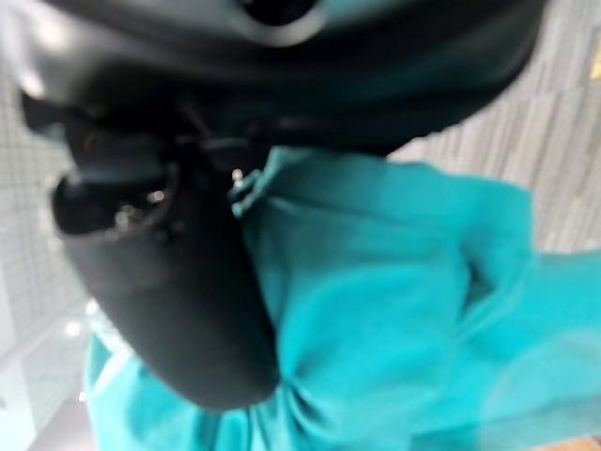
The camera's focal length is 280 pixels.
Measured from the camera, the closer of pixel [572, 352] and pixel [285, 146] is pixel [285, 146].
